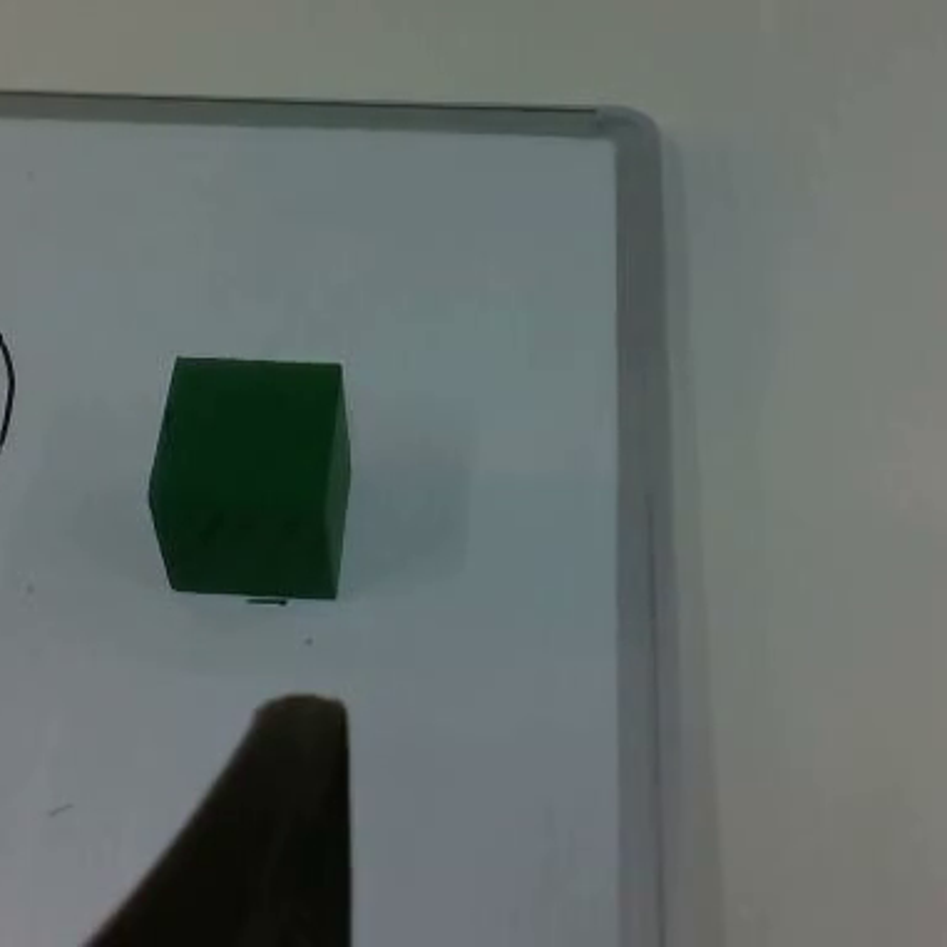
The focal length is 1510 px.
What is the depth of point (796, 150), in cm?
55.9
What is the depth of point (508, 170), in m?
0.553
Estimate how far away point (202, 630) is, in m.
0.427
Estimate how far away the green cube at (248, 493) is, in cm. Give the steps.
Actual size ≈ 6.8 cm
Opposite edges: (244, 597), (254, 361)
Apparent size = √((254 - 244)² + (597 - 361)²) = 236 px
Distance from the camera = focal length × actual size / apparent size = 1510 × 6.8 / 236 = 43.5 cm
